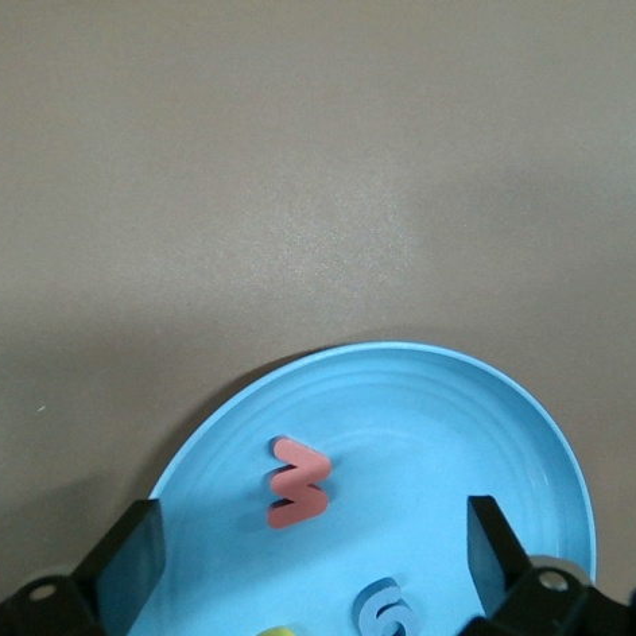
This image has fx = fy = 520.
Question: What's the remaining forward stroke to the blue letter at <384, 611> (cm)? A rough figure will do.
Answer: I'd say 5 cm.

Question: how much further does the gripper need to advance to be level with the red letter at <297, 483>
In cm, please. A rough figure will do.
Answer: About 5 cm, forward only.

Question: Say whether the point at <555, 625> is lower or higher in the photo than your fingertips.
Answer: The point at <555, 625> is lower in the photo.

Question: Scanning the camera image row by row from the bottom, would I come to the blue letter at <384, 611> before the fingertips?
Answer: Yes.

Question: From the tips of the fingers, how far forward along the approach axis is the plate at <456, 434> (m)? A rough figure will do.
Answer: 0.07 m ahead.

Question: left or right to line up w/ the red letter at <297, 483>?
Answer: I'd say left.

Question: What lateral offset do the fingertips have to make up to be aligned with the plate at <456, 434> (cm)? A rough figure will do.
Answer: Close to 6 cm to the right.

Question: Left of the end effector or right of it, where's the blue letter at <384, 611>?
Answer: Right.

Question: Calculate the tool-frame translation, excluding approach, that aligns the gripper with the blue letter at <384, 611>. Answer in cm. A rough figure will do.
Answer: The gripper should go 3 cm to the right and 7 cm down.

